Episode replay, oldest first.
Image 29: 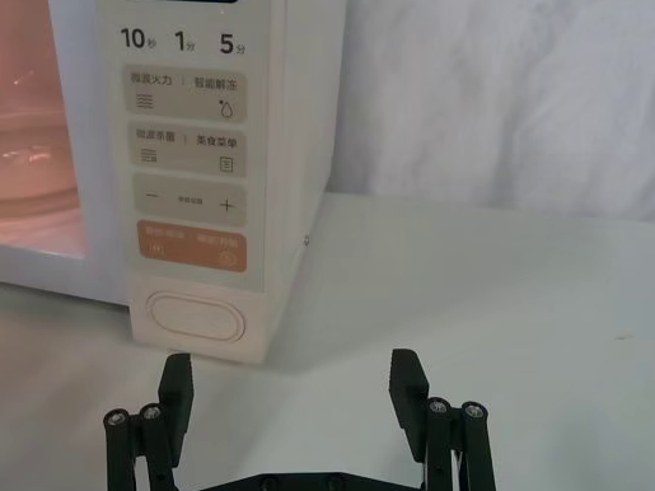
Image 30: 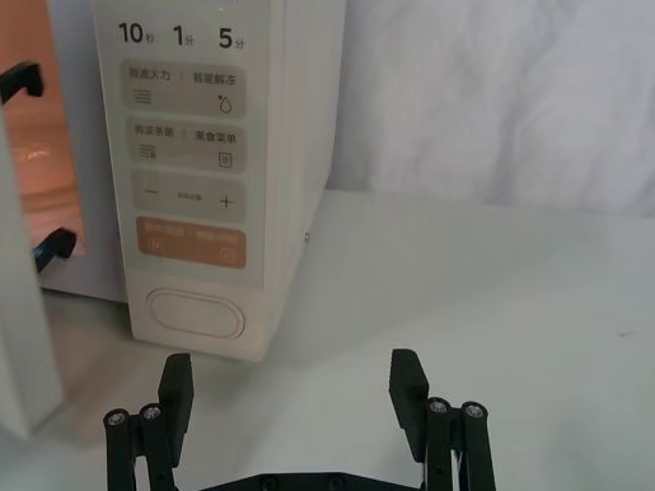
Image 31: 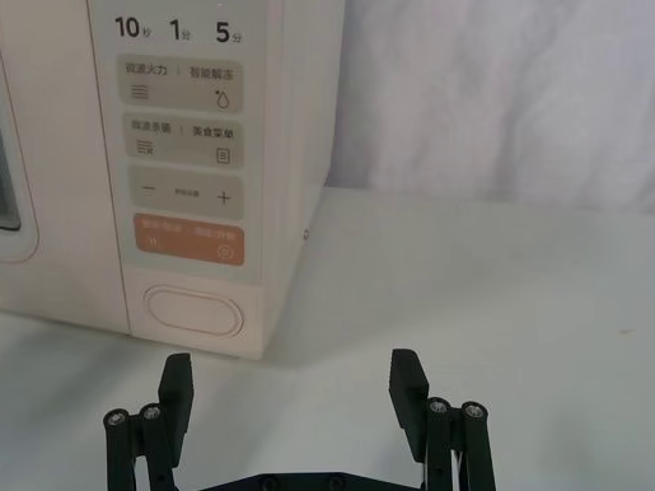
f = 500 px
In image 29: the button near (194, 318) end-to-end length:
57 millimetres.
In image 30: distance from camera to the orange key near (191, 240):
254 millimetres.
